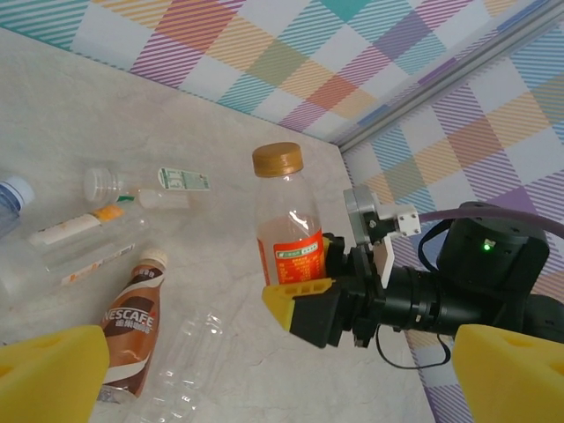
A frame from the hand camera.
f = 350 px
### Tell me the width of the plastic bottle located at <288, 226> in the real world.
roughly 51 millimeters

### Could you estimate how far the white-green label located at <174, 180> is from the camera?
Estimated at 443 millimeters.

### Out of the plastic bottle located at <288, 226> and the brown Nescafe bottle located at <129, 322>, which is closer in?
The plastic bottle.

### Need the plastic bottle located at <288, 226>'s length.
It comes to about 117 millimeters.

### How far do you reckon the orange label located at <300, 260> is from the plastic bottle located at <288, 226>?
I'd say 31 millimeters.

